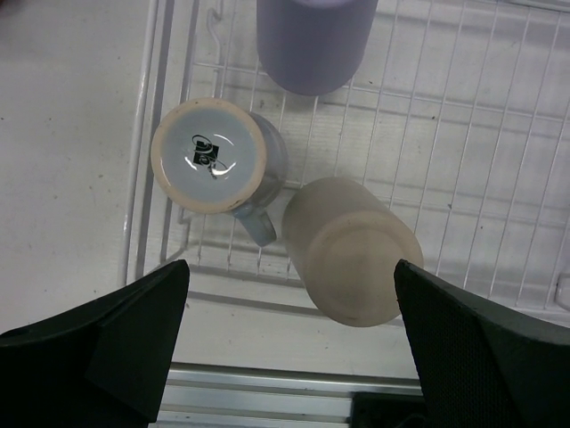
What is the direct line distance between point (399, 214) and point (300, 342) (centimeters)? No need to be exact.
17
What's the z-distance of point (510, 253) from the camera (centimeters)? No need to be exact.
35
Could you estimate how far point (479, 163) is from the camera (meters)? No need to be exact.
0.34
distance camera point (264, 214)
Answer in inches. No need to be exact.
10
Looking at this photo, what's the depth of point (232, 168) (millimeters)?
205
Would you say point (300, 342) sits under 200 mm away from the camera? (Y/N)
N
